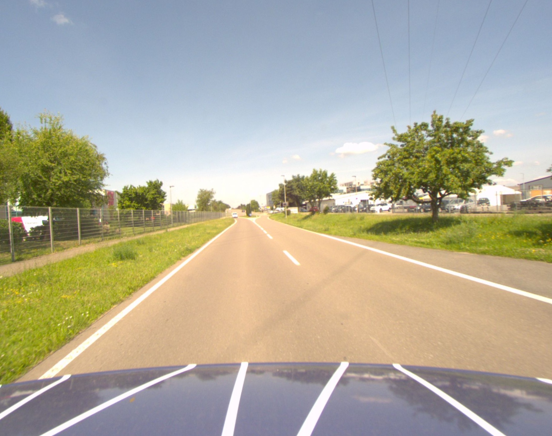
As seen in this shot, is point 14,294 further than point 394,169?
No

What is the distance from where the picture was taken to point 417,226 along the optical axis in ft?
57.0

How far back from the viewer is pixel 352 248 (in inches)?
515

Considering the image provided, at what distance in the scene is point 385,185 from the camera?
15388 millimetres

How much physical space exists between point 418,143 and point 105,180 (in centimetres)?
2423

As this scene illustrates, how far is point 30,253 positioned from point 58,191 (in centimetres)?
433

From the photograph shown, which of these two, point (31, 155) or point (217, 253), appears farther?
point (31, 155)

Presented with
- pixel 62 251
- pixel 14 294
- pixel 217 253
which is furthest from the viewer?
pixel 62 251

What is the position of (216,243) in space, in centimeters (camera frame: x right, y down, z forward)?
(-336, 139, 1585)

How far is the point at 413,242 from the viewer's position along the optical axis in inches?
537

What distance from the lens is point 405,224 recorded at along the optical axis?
19.0 m

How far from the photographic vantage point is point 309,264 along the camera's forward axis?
31.0ft

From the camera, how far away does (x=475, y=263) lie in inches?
373

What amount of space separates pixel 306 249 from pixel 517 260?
662cm

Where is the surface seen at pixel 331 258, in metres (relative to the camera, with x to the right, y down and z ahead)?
(1.79, 1.38, 10.41)

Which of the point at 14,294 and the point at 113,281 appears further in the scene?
the point at 113,281

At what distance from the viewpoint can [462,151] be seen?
14.0 metres

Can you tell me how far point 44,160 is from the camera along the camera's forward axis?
49.7ft

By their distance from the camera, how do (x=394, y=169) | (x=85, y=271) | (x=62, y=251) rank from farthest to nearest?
(x=394, y=169) → (x=62, y=251) → (x=85, y=271)

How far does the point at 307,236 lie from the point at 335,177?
2348 cm

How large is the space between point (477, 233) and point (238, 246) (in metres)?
9.93

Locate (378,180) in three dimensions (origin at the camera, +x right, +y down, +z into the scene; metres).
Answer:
(5.06, -1.92, 15.66)

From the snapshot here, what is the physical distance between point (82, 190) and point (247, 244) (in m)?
11.4
